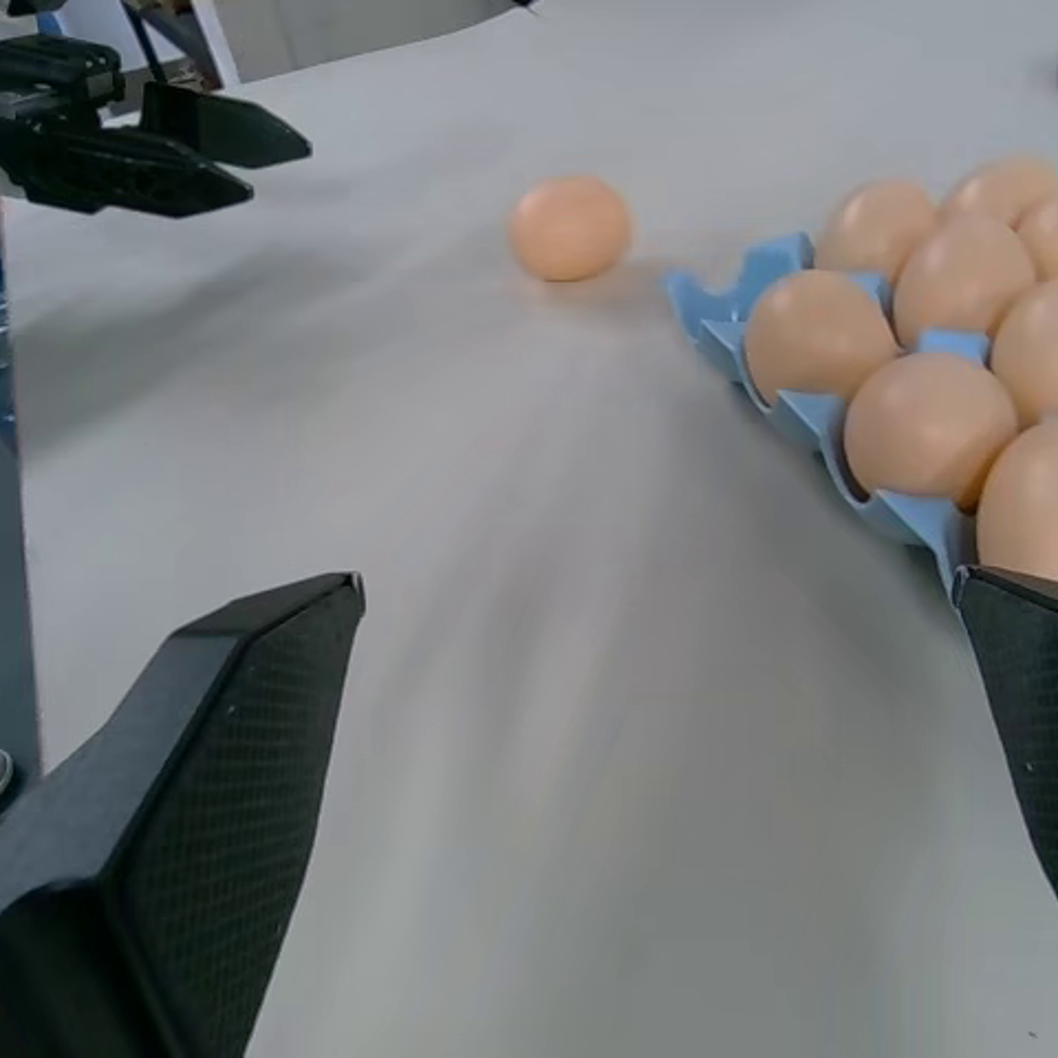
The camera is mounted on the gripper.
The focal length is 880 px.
How far should the jaws open to grab the loose egg? A rough figure will do.
Roughly 2 in.
